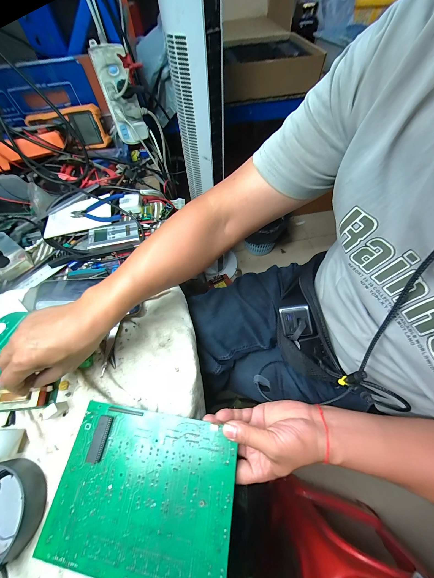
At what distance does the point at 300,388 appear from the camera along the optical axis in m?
0.41

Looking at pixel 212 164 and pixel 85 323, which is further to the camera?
pixel 212 164

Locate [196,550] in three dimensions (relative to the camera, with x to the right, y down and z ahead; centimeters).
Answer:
(-2.2, 28.4, 23.3)

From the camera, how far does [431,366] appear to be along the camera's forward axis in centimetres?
20.3

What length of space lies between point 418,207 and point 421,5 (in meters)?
0.14

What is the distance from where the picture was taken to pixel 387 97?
6.65 inches

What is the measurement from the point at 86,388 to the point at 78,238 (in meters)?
0.32

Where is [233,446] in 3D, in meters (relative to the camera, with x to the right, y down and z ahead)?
(0.021, 0.200, 0.272)

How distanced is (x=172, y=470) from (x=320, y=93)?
44.5 centimetres

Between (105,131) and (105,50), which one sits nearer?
(105,50)

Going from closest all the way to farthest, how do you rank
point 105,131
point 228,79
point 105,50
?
point 105,50 < point 105,131 < point 228,79

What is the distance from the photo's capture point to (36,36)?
41.5cm

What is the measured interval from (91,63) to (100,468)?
2.275 ft

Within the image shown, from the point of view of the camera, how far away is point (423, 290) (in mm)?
202

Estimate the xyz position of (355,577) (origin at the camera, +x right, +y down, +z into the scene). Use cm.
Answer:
(25.3, 53.0, 39.5)

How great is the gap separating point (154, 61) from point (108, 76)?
21.2cm

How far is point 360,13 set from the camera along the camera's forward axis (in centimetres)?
90.9

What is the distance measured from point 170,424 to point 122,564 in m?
0.13

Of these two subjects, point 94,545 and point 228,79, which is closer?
point 94,545

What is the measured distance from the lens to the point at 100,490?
0.869 feet

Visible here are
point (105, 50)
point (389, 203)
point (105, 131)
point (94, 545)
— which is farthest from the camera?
point (105, 131)

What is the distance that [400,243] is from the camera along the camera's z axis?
0.687 feet

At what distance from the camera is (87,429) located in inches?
11.67
